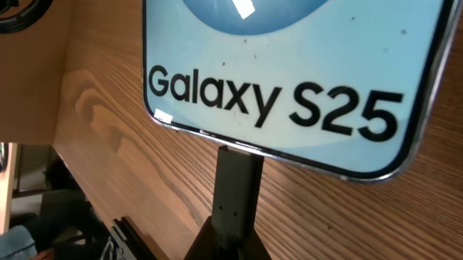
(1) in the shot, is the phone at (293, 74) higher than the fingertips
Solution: yes
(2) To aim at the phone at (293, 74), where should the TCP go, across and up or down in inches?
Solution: right 0.5, up 2.4
